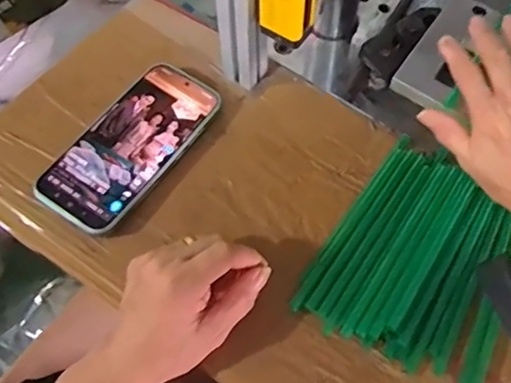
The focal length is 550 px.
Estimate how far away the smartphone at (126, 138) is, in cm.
46.4
